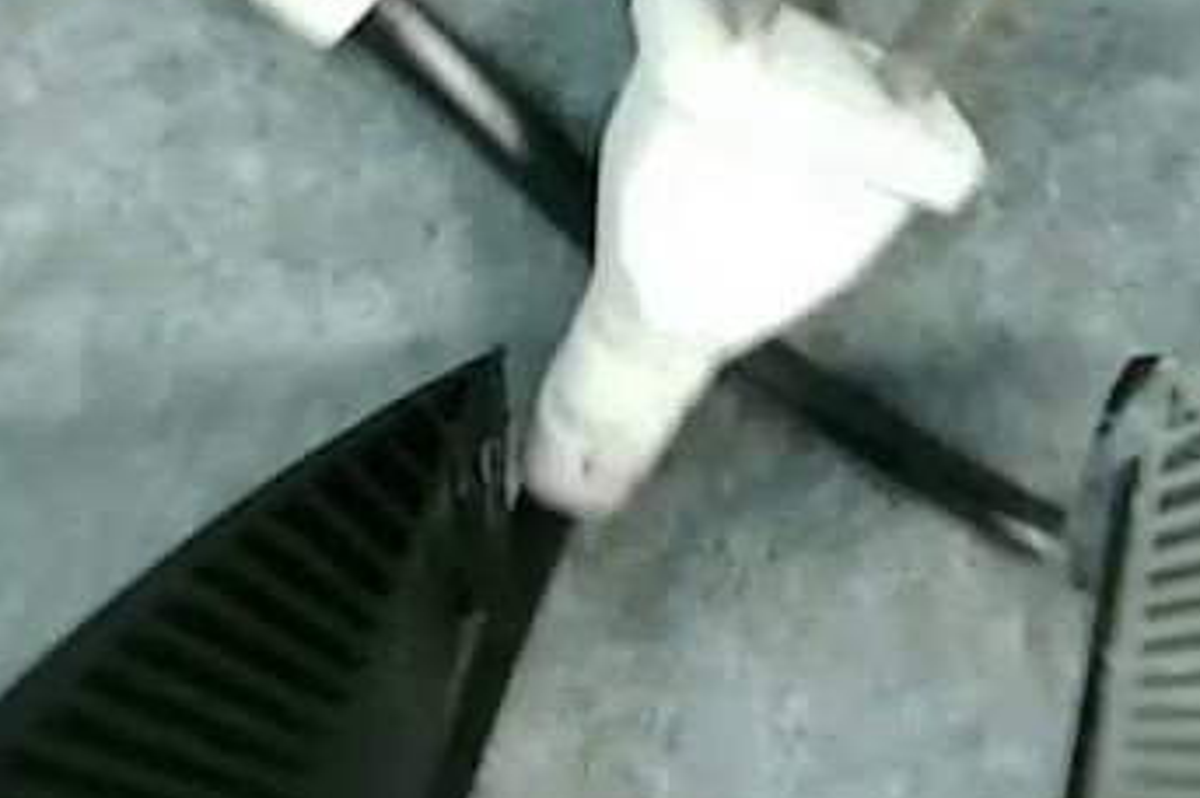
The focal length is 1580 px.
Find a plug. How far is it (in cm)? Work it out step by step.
Location: (774, 148)
Edges: (603, 146), (905, 220)
Size in the image = √((905 − 603)² + (220 − 146)²) = 311 px
True size ≈ 2.1 cm
Depth = focal length × true size ÷ size in the image = 1580 × 2.1 ÷ 311 = 10.7 cm
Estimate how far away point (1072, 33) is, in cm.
11.4
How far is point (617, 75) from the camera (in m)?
0.114
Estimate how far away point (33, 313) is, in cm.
12.1
